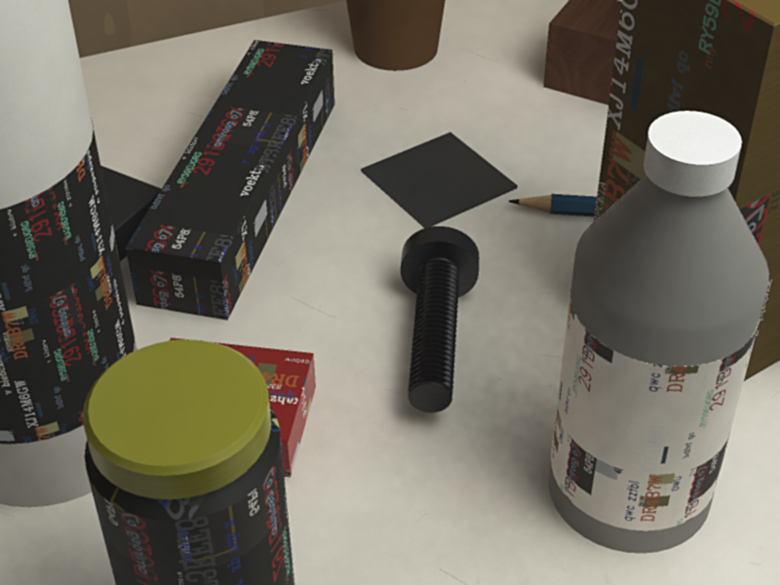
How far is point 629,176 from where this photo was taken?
0.536 meters

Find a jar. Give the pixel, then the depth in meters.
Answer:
(188, 468), 0.372 meters

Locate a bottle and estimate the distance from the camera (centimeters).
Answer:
[657, 344], 43.6 centimeters

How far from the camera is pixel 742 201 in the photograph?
1.608ft

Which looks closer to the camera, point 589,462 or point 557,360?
point 589,462

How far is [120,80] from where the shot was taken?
30.50 inches

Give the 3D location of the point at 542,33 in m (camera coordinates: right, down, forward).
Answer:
(0.097, -0.165, 0.812)

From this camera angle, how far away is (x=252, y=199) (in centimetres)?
62.4

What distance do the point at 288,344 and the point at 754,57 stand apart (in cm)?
25.8

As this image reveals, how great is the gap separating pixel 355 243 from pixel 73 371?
0.204m

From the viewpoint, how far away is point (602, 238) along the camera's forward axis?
444mm

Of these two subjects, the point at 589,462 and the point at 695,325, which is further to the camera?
the point at 589,462

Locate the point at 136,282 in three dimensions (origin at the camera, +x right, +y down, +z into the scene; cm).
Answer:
(-12.2, -0.5, 61.3)

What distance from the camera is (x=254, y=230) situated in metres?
0.635

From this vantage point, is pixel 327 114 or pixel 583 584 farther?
pixel 327 114

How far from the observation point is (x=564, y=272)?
641mm

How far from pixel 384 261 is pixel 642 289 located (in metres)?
0.235

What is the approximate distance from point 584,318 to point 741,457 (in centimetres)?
14.1

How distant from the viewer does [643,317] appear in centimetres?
43.1
